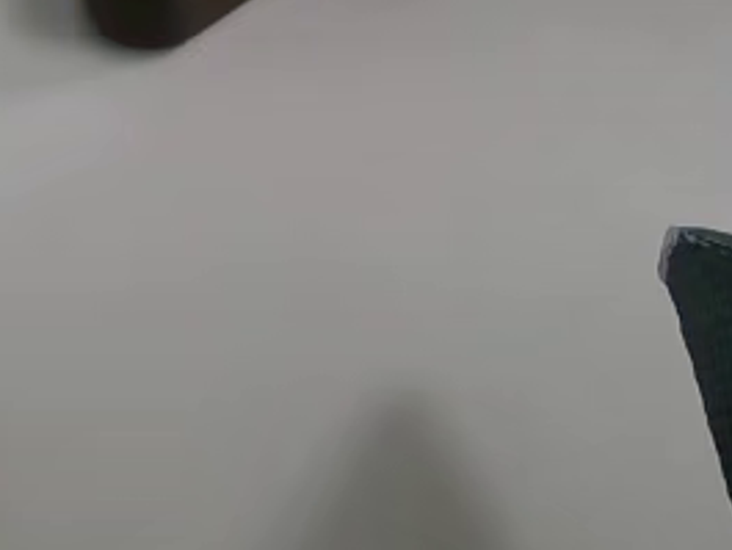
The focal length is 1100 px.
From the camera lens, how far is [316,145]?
160 millimetres

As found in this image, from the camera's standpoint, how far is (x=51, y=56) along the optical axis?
171 millimetres

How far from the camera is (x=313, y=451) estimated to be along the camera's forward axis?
0.417 feet

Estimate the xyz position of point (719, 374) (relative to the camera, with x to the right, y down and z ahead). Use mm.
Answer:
(30, 8, 99)

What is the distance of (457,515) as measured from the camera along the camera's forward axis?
4.84 inches

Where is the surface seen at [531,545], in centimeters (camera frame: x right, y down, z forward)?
(1.7, 2.8, 12.0)

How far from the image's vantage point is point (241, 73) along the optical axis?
170 millimetres

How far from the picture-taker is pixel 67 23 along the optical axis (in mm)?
176

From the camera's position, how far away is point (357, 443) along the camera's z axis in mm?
128

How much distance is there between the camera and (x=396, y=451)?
0.127 m

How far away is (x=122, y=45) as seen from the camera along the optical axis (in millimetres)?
173
